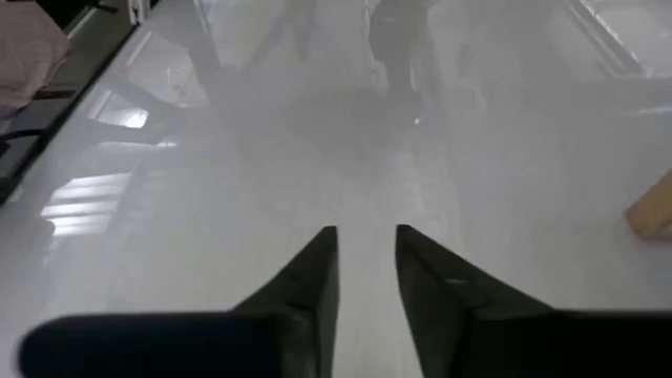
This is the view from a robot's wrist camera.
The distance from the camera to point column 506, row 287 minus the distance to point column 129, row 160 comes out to -9.0 inches.
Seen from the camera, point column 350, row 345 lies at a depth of 7.5 inches.
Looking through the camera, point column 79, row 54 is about 86.1 inches away.
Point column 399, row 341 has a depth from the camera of 7.4 inches.
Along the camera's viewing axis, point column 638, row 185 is 9.2 inches out.
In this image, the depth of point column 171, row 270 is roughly 9.0 inches.
